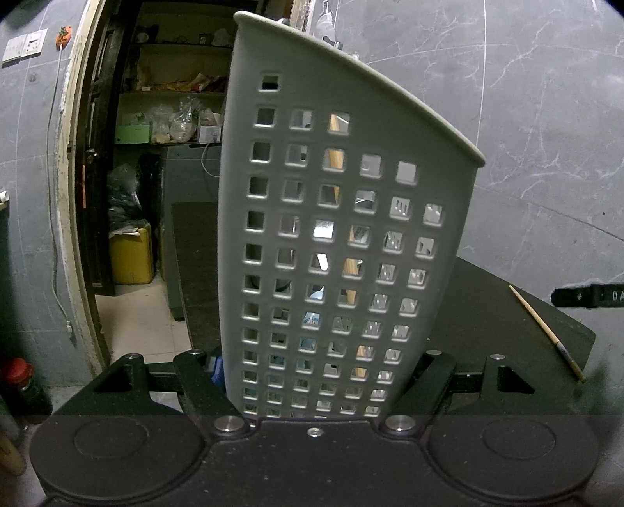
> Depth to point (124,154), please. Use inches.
The depth is 57.3 in.
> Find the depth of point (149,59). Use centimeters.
Point (149,59) sits about 128.9 cm away.
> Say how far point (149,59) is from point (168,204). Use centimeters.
Straight line: 120.7 cm.
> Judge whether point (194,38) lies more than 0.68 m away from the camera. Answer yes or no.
yes
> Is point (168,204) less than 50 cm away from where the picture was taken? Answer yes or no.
no
